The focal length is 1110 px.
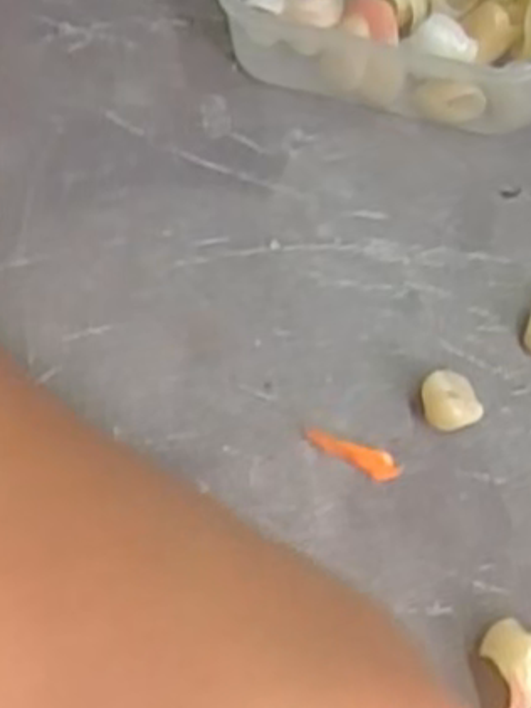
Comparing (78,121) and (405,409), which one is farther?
(78,121)

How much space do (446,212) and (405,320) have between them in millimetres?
18

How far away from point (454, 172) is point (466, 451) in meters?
0.044

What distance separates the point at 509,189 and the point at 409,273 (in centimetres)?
2.1

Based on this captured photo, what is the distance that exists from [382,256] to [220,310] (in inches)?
0.99

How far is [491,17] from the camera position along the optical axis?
16.8cm

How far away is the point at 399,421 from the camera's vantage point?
6.12 inches

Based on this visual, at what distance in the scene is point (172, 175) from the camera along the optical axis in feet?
0.567

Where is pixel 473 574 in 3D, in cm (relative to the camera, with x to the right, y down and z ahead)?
(2.7, 2.8, 14.8)

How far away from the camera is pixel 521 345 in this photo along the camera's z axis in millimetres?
157

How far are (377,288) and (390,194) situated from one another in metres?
0.016

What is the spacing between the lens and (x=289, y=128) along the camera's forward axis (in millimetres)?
174

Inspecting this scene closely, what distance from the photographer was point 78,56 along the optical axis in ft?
0.599

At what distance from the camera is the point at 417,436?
0.507 ft

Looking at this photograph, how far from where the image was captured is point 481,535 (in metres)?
0.149

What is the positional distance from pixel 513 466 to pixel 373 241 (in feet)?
0.128

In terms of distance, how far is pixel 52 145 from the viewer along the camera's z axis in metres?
0.176

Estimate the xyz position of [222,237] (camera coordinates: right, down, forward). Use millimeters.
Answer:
(-6, -18, 168)

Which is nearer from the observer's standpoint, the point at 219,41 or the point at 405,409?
the point at 405,409

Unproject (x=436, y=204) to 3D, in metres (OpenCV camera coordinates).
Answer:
(0.026, -0.023, 0.167)
